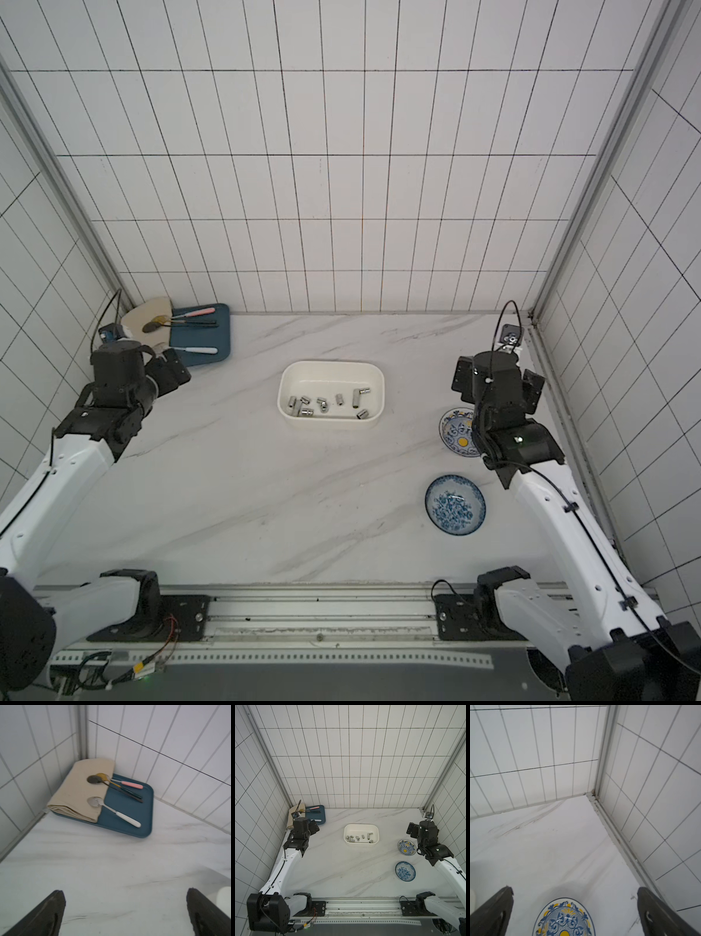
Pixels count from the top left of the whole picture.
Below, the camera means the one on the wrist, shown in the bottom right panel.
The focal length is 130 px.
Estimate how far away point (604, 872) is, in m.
0.38
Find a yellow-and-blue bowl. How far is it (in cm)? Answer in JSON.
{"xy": [565, 916], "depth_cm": 28.1}
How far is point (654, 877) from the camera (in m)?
0.40
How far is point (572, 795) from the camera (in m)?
0.60
